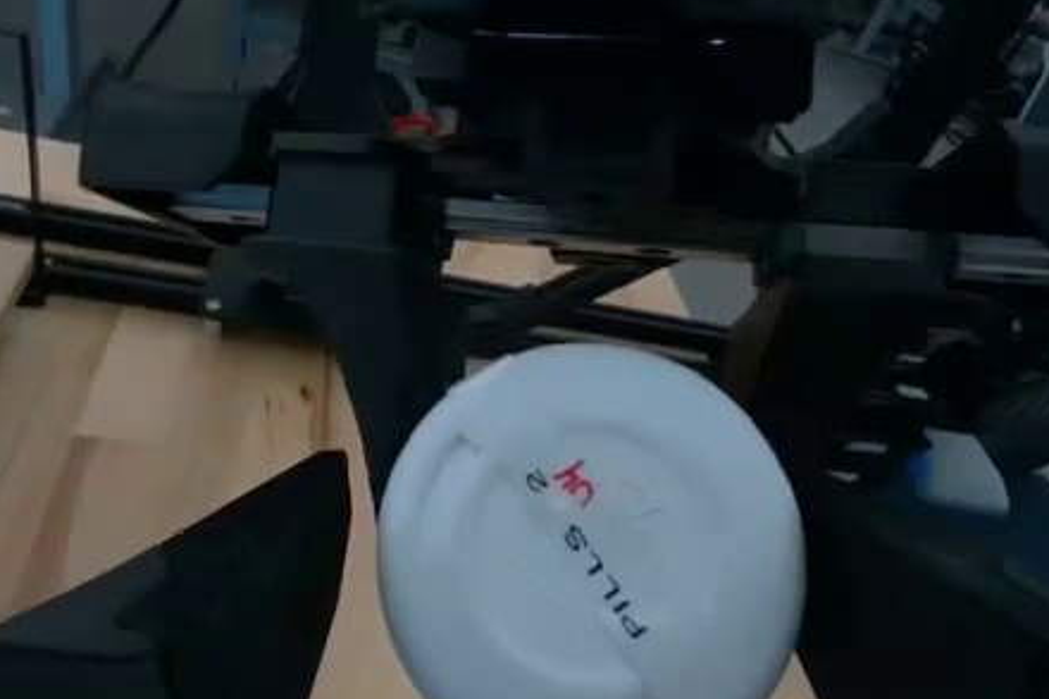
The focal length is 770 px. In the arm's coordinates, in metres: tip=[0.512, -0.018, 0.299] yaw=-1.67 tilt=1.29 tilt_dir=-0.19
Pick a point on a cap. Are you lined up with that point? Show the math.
Cap: pixel (592, 576)
Spot straight below the gripper: (564, 495)
Gap right in the picture ≈ -0.001 m
Gap up in the picture ≈ -0.020 m
Picture right, in the arm's axes = (cos(yaw), sin(yaw)) = (cos(-1.67), sin(-1.67)) = (-0.099, -0.995)
Picture up, in the arm's axes = (-sin(yaw), cos(yaw)) = (0.995, -0.099)
Move = gap right × picture right + gap up × picture up = -0.001 × (-0.099, -0.995) + (-0.020) × (0.995, -0.099) = (-0.020, 0.003) m
Goal = tip + move = (0.512, -0.018) + (-0.020, 0.003) = (0.492, -0.015) m
Length of the move = √((-0.020)² + 0.003²) = 0.02022 m
Lined up (within 0.02 m)? 0.02022 ≥ 0.02, so no
